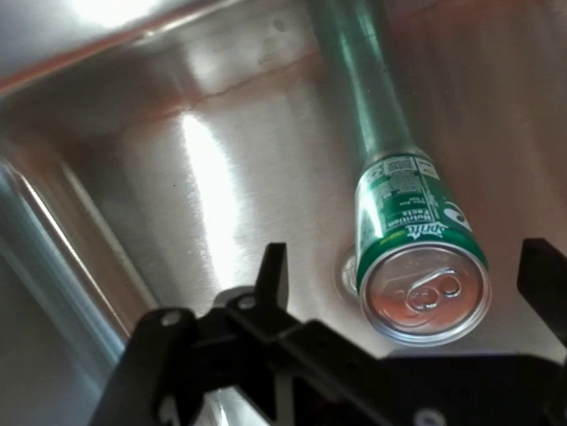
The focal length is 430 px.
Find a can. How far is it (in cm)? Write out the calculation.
Location: (424, 286)
Opposite edges: (357, 259), (474, 238)
Span in pixels = √((474 − 357)² + (259 − 238)²) = 119 px
Actual span ≈ 4.7 cm
Depth = focal length × actual span ÷ span in pixels = 430 × 4.7 ÷ 119 = 17.0 cm
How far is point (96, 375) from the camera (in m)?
0.269
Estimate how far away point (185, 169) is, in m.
0.260
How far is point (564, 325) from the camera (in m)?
0.132
